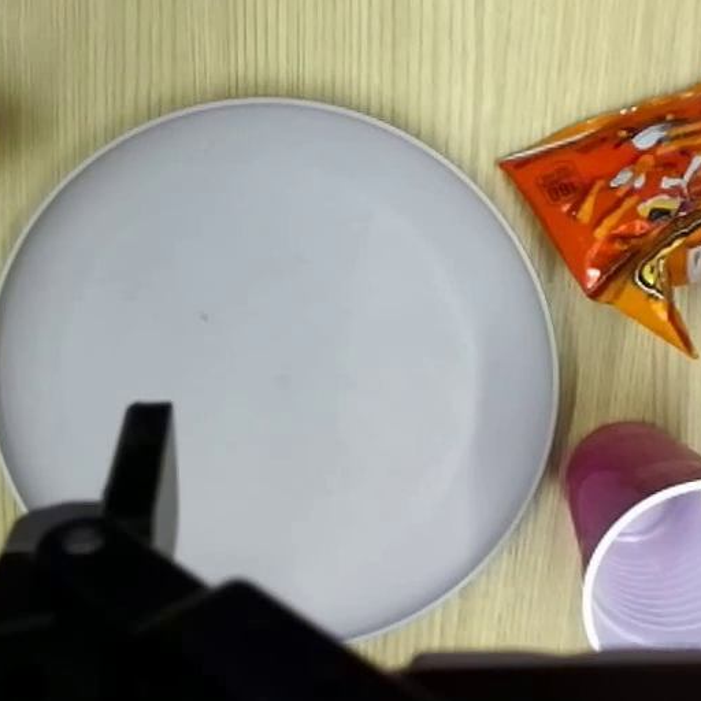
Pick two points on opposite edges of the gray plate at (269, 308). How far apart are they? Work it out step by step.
True size ≈ 26.4 cm
Opposite edges: (15, 242), (549, 455)
Size in pixels = √((549 - 15)² + (455 - 242)²) = 575 px
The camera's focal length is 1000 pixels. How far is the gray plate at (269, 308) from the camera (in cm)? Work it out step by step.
Distance from the camera = focal length · true size / size in pixels = 1000 · 26.4 / 575 = 45.9 cm
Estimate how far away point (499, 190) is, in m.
0.450
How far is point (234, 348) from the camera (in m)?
0.472
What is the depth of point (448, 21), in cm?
43.7
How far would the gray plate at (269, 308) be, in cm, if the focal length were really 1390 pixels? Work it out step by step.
Distance from the camera = focal length · true size / size in pixels = 1390 · 26.4 / 575 = 63.8 cm
